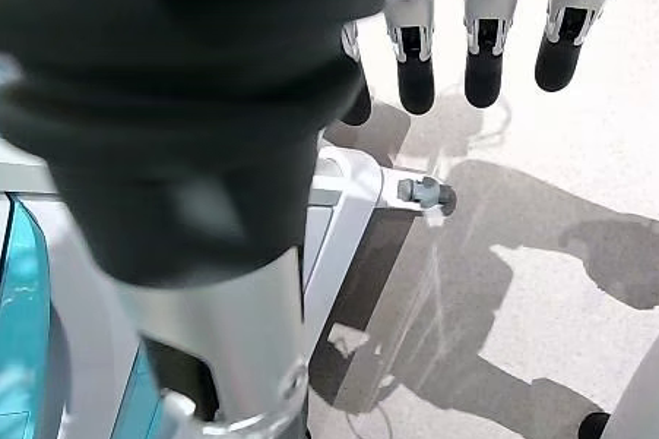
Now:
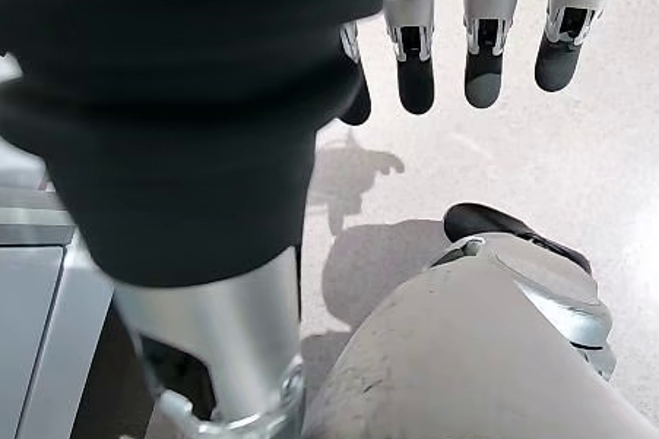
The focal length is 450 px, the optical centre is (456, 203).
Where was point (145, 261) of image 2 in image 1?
on the gripper
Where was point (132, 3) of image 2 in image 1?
on the gripper
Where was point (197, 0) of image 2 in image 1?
on the gripper
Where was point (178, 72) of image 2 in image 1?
on the gripper
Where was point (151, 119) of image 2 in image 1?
on the gripper
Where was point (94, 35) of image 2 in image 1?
on the gripper
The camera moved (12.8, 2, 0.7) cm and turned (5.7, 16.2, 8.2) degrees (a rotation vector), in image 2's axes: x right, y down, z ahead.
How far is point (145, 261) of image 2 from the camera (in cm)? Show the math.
Same point in image 1: it moves with the camera, so can't triangulate
Depth ≈ 5.4 cm
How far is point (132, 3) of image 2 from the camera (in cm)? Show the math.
Same point in image 1: it moves with the camera, so can't triangulate
Depth ≈ 4.0 cm
